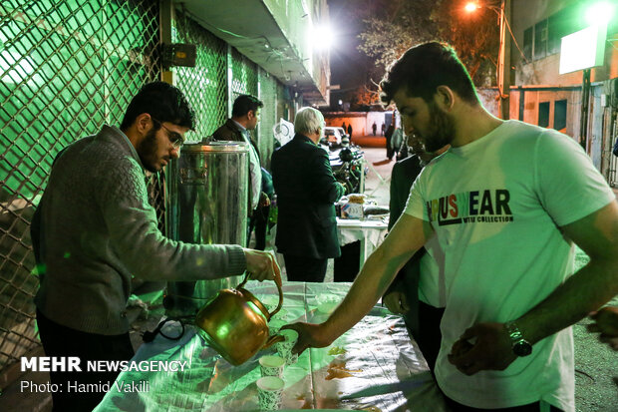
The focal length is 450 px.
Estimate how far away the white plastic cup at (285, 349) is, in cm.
184.8
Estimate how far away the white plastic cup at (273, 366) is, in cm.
173.5
